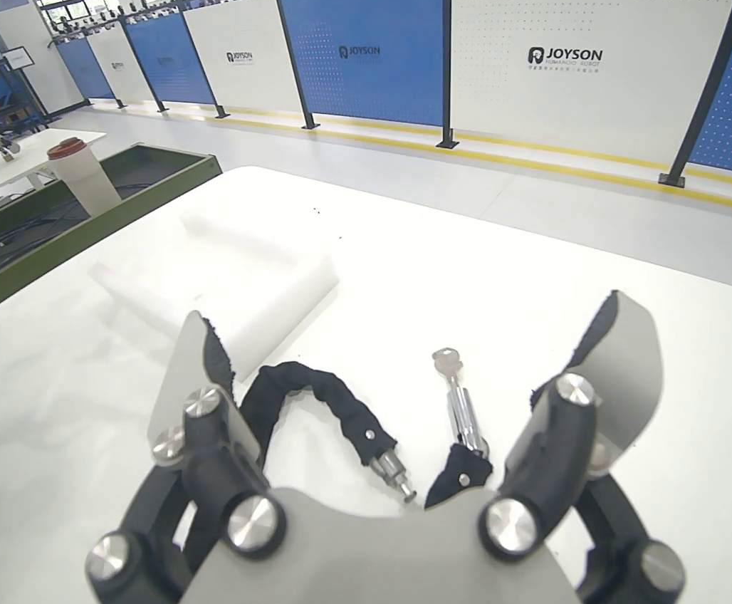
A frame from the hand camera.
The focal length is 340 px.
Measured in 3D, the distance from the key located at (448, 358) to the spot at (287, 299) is 16 cm.
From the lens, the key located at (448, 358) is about 31 cm away.
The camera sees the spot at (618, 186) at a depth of 189 cm.
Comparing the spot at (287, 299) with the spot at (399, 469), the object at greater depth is the spot at (287, 299).
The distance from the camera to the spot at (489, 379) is 29 cm.
